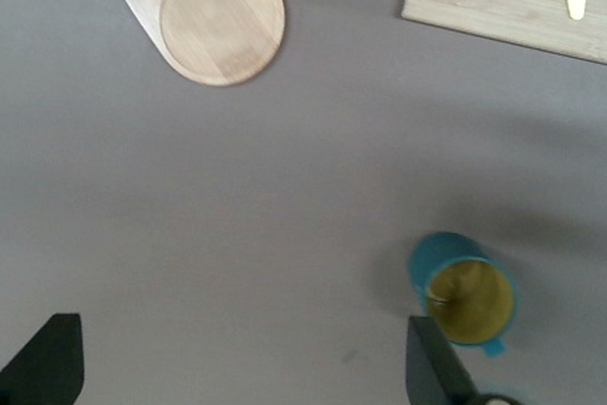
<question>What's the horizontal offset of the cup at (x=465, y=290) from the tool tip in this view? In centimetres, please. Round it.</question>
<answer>Right 20 cm.</answer>
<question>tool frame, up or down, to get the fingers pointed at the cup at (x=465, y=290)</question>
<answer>Down.</answer>
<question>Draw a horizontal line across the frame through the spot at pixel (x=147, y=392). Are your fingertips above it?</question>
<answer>Yes.</answer>
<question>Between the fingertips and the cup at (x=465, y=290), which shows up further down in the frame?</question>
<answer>The fingertips.</answer>
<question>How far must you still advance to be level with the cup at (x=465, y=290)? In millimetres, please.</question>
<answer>Approx. 379 mm.</answer>
